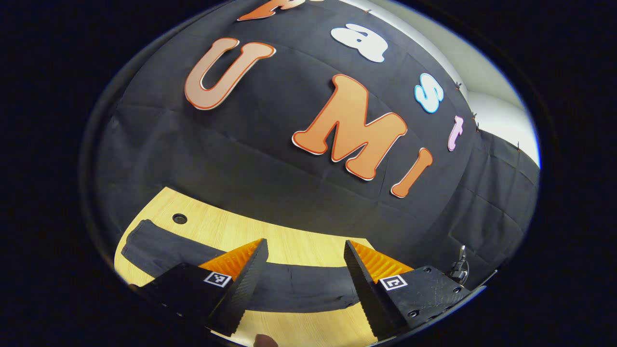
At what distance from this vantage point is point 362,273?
83mm

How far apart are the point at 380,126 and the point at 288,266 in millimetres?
660

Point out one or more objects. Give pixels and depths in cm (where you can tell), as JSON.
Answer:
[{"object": "clamp", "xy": [460, 267]}, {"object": "wooden table", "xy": [299, 240], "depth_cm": 66.1}]

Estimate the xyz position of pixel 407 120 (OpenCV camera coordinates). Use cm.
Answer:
(40.4, -26.1, 49.4)

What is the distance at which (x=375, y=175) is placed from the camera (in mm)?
585

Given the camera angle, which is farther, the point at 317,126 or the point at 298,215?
the point at 298,215

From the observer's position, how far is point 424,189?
72.4cm

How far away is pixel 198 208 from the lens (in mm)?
525

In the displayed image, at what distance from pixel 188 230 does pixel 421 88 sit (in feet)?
3.702

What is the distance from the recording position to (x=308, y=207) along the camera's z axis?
0.624 meters

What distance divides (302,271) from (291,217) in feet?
0.886

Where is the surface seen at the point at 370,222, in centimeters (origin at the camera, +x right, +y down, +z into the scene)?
(33.4, 27.4, 74.4)

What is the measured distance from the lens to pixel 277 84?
36.0cm

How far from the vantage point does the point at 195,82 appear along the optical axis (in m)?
0.302

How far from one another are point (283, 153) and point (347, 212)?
415 millimetres

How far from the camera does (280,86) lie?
1.199 feet

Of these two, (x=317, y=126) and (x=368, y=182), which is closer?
(x=317, y=126)
